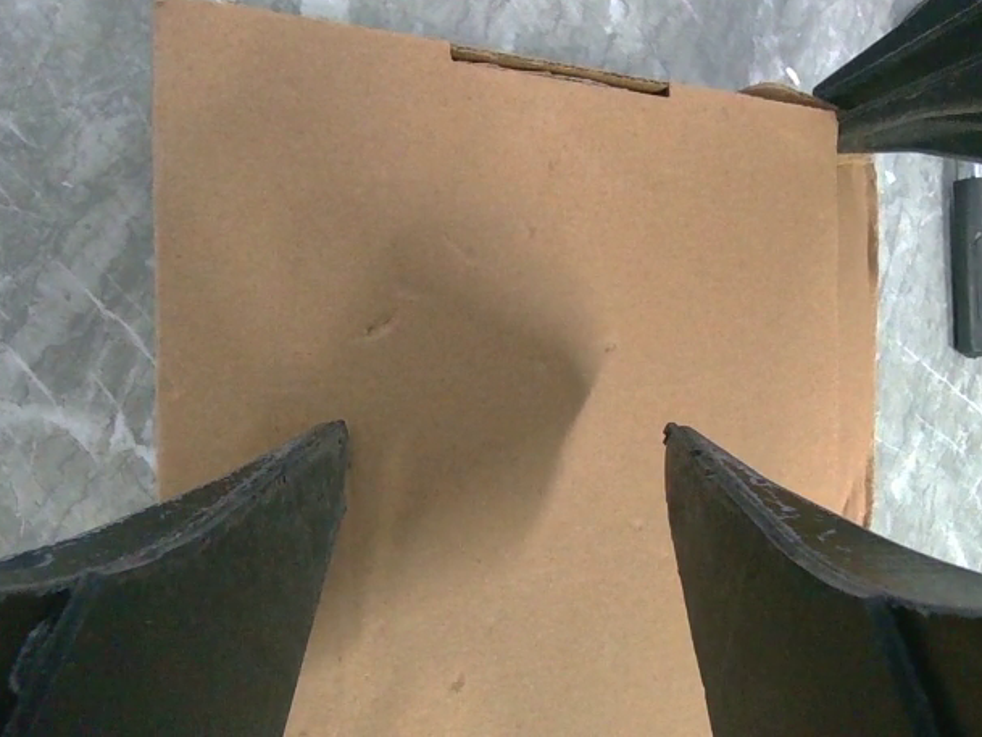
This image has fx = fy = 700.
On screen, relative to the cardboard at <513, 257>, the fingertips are lower.
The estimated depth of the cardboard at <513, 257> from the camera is 6.4 inches.
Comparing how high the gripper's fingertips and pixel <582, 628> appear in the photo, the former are higher.
